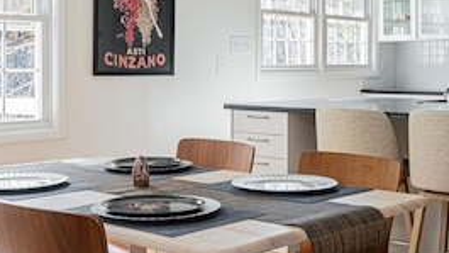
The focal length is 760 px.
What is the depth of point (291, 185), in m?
2.379
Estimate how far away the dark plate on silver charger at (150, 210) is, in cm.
197.9
